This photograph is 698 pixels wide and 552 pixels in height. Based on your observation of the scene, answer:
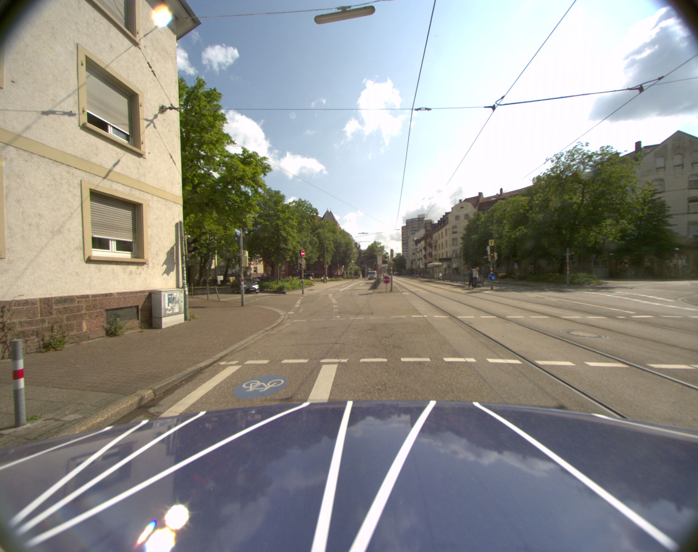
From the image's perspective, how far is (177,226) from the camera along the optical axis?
7949 mm

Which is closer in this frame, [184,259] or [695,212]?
[184,259]

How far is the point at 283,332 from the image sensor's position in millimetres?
7682

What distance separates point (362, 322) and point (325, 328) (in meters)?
1.29

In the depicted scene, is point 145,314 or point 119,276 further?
point 145,314

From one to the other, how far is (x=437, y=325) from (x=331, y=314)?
15.6ft

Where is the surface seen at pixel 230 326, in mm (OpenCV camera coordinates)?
(-4044, 1616, 8251)

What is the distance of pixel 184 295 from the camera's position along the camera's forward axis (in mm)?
8037

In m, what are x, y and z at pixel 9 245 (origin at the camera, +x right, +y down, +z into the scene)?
(-6.14, -0.60, 4.42)

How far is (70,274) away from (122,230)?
1671 millimetres

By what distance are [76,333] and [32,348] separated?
2.19 ft

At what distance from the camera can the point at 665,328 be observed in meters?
6.37

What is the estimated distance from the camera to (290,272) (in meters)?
65.3

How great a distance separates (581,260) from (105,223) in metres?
59.2

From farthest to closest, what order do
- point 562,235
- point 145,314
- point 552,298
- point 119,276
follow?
point 562,235 > point 552,298 > point 145,314 > point 119,276

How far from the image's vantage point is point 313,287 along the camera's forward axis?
2874cm

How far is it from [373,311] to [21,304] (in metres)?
9.29

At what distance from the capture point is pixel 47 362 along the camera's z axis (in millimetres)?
4674

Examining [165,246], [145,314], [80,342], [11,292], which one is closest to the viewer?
[11,292]

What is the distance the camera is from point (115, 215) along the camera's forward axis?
6.31 m

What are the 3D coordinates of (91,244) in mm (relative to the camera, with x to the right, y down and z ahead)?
(-6357, -843, 6010)

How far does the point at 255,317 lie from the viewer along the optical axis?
10.4 meters

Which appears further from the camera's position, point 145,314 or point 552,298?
point 552,298
